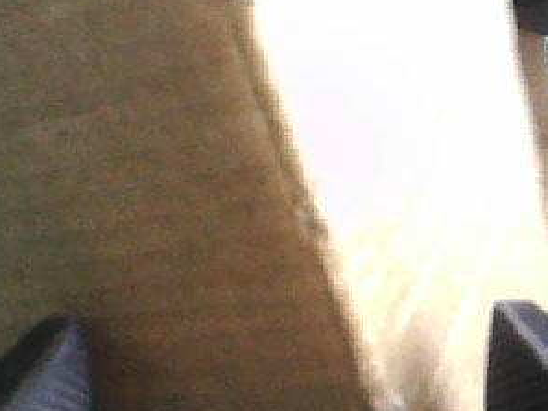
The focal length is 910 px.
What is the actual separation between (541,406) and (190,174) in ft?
0.150

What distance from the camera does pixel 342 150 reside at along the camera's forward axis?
11.4 cm

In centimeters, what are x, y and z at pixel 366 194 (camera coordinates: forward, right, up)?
(12.0, 1.2, 0.1)

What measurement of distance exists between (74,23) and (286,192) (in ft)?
0.099

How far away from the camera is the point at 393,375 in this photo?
116 millimetres

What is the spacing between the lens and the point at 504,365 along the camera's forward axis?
0.111 metres

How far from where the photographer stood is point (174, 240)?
108 millimetres

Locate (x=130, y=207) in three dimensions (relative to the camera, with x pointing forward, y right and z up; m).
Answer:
(0.108, -0.017, 0.000)

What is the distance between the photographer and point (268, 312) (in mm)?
109

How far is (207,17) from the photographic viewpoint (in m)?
0.095

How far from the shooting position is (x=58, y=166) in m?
0.109

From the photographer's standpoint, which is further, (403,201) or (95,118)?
(403,201)

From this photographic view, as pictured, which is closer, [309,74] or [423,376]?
[309,74]

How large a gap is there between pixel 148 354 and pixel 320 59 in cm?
4.3

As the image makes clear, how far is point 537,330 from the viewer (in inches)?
4.24

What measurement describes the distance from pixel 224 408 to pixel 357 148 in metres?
0.037

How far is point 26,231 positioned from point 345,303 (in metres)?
0.041

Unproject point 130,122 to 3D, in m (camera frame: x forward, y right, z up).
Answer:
(0.103, -0.016, 0.009)

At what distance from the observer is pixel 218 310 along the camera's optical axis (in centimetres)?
11.1
